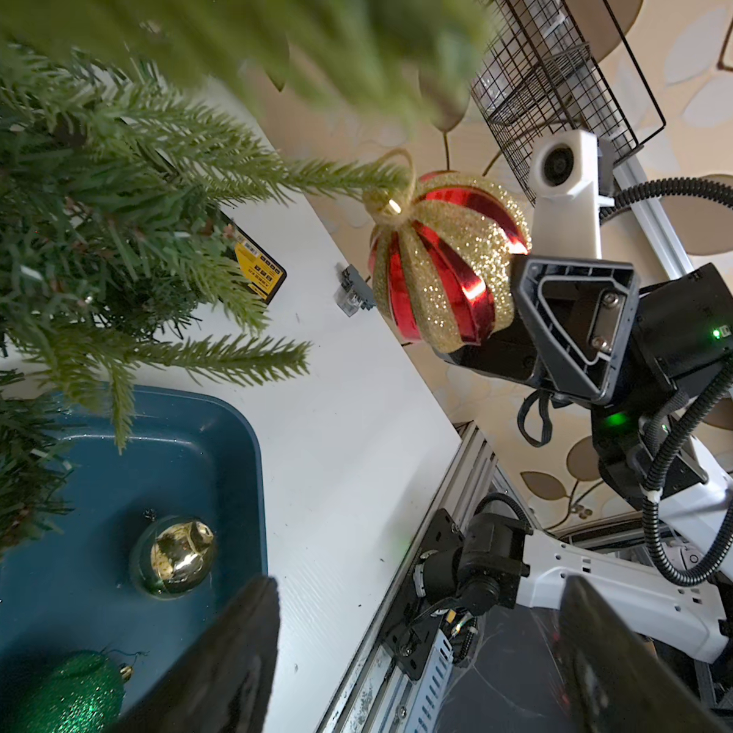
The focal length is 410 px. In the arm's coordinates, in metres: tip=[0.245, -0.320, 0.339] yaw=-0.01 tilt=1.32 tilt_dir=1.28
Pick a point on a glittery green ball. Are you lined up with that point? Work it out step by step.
Glittery green ball: pixel (74, 703)
Spot straight below the gripper: (72, 691)
Gap right in the image ≈ 0.003 m
Gap up in the image ≈ -0.005 m
Image right, in the arm's axes = (cos(yaw), sin(yaw)) = (cos(-0.01), sin(-0.01)) = (1.000, -0.010)
Image up, in the arm's axes = (-sin(yaw), cos(yaw)) = (0.010, 1.000)
Move = gap right · image right + gap up · image up = 0.003 · (1.000, -0.010) + (-0.005) · (0.010, 1.000) = (0.003, -0.005) m
Goal = tip + move = (0.245, -0.320) + (0.003, -0.005) = (0.248, -0.325) m
Length of the move = √(0.003² + (-0.005)²) = 0.006 m
Lined up (within 0.02 m)? 0.006 < 0.02, so yes
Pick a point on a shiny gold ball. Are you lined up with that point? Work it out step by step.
Shiny gold ball: pixel (171, 558)
Spot straight below the gripper: (72, 691)
Gap right in the image ≈ 0.027 m
Gap up in the image ≈ 0.076 m
Image right, in the arm's axes = (cos(yaw), sin(yaw)) = (cos(-0.01), sin(-0.01)) = (1.000, -0.010)
Image up, in the arm's axes = (-sin(yaw), cos(yaw)) = (0.010, 1.000)
Move = gap right · image right + gap up · image up = 0.027 · (1.000, -0.010) + 0.076 · (0.010, 1.000) = (0.028, 0.076) m
Goal = tip + move = (0.245, -0.320) + (0.028, 0.076) = (0.273, -0.244) m
Length of the move = √(0.028² + 0.076²) = 0.081 m
Lined up (within 0.02 m)? 0.081 ≥ 0.02, so no
